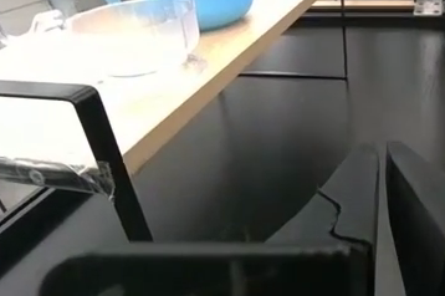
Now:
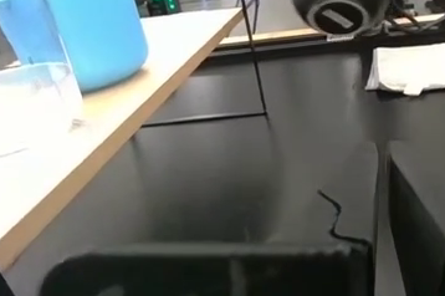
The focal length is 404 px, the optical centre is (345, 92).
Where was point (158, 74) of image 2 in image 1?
[259, 23]
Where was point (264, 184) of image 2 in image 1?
[341, 146]
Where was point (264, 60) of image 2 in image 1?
[350, 26]
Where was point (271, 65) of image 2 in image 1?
[356, 32]
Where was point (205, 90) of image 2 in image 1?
[293, 49]
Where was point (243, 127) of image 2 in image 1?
[323, 89]
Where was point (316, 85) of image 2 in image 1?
[399, 57]
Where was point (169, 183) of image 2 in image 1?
[251, 131]
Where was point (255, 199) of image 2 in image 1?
[331, 159]
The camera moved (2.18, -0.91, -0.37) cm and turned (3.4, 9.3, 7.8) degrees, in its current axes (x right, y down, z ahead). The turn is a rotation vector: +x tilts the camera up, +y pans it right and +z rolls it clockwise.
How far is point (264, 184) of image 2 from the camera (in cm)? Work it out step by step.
Same point in image 1: (341, 146)
Lens distortion: small
Without the rotation = (341, 146) rotated by (-3.4, -9.3, -7.8) degrees = (284, 176)
Disparity in x = 284 − 264 = 20 px
Pixels from centre = 284 − 345 = -61 px
Depth = (focal length × move right − pixels from centre × move ahead) / disparity = (404 × 2.18 − (-61) × (-0.37)) / 20 = (880.72 − 22.57) / 20 = 858.15 / 20 = 42.9 cm
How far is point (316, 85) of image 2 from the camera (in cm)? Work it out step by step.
Same point in image 1: (399, 57)
Lens distortion: small
Without the rotation = (399, 57) rotated by (-3.4, -9.3, -7.8) degrees = (330, 79)
Disparity in x = 330 − 316 = 14 px
Pixels from centre = 330 − 345 = -15 px
Depth = (focal length × move right − pixels from centre × move ahead) / disparity = (404 × 2.18 − (-15) × (-0.37)) / 14 = (880.72 − 5.55) / 14 = 875.17 / 14 = 62.5 cm
